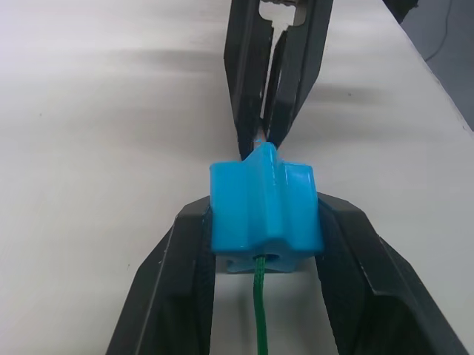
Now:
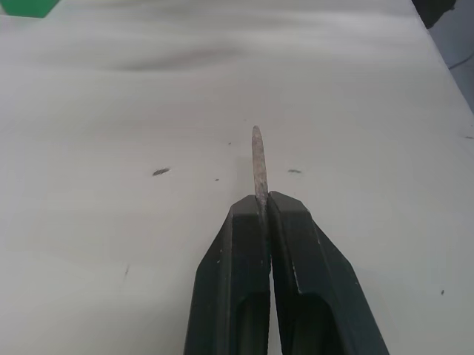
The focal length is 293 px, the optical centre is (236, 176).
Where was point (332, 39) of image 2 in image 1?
hidden
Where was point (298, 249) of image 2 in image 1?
on the gripper
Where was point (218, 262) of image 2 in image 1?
on the gripper
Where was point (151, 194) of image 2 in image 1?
out of view
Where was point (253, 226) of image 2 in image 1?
on the gripper
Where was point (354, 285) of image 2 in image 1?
on the gripper
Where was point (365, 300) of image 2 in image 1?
on the gripper
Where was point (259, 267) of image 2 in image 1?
on the gripper
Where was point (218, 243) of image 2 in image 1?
on the gripper
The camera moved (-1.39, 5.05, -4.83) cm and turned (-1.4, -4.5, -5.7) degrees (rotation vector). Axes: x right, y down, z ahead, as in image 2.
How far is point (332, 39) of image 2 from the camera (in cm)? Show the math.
In image 1: hidden, so can't triangulate
Estimated depth ≈ 19.3 cm
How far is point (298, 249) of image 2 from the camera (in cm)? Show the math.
In image 1: it moves with the camera, so can't triangulate
Estimated depth ≈ 6.6 cm
